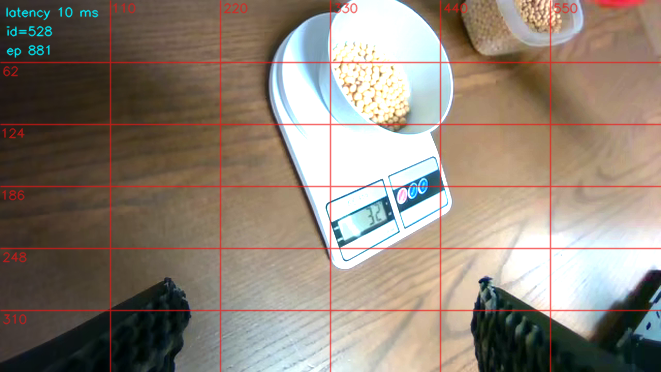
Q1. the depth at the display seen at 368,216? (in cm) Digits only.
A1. 30.9

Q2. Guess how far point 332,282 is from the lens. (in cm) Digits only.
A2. 30.1

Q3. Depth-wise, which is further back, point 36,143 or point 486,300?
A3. point 36,143

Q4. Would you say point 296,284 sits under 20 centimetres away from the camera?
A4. No.

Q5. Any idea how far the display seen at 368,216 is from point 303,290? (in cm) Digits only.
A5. 8.8

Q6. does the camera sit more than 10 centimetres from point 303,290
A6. Yes.

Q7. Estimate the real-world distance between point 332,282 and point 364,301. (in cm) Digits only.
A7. 3.8

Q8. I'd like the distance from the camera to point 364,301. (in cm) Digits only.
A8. 31.2

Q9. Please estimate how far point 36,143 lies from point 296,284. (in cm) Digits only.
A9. 21.4

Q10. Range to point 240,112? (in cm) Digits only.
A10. 29.2

